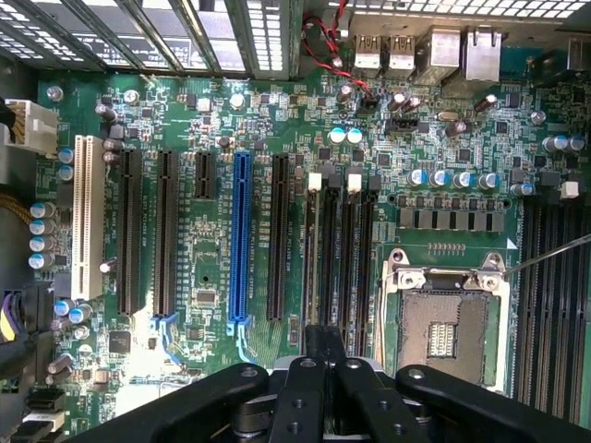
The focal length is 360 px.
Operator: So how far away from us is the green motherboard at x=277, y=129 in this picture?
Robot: 8.0 inches
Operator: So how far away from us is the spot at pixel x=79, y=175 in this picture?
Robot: 7.3 inches
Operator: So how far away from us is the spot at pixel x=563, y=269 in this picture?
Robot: 8.1 inches
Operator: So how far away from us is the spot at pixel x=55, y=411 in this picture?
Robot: 7.8 inches
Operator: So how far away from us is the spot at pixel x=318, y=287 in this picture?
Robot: 8.0 inches
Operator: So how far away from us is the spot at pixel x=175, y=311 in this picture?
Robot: 8.1 inches
